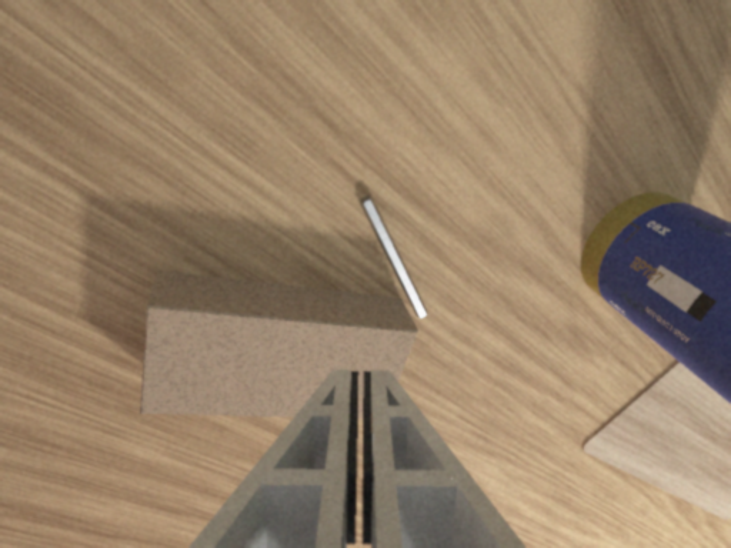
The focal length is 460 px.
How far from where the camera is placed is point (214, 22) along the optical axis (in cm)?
15.8

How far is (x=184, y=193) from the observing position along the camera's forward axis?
0.607ft

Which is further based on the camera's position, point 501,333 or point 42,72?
point 501,333

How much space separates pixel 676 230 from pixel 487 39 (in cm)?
12.1

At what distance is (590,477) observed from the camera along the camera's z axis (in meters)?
0.37

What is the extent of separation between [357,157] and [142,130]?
0.08m

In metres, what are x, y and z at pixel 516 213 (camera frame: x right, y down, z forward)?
(0.074, -0.030, 0.226)

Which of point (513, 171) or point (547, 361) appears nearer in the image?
point (513, 171)

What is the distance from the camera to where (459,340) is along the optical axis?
0.26m

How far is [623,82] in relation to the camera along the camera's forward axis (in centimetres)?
20.4

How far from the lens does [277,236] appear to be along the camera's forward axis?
204 millimetres

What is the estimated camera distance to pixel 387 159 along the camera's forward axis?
0.647 ft

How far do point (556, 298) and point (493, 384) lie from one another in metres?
0.07

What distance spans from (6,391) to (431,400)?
0.22 metres

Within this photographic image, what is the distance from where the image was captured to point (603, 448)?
348mm

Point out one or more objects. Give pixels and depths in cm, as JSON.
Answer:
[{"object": "box", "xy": [261, 344], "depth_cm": 19.5}]

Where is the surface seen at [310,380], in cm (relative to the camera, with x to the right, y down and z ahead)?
(-2.5, 4.9, 21.2)

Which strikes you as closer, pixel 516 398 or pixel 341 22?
pixel 341 22
